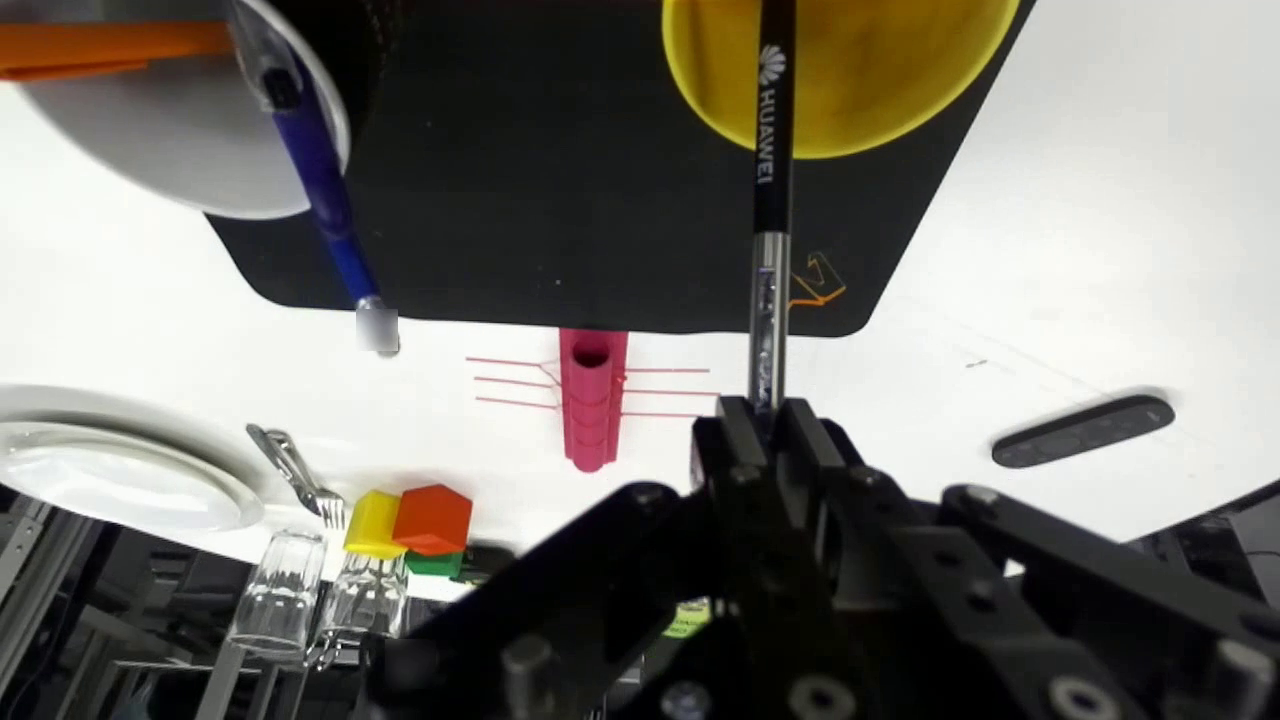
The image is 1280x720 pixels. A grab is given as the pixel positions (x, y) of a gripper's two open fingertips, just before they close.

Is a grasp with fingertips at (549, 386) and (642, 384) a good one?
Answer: Yes

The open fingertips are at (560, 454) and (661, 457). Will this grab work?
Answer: No

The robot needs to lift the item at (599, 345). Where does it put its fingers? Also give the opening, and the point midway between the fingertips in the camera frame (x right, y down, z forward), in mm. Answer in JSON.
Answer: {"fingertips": [[557, 400], [634, 404]], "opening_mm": 55, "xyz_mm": [-33, 29, 523]}

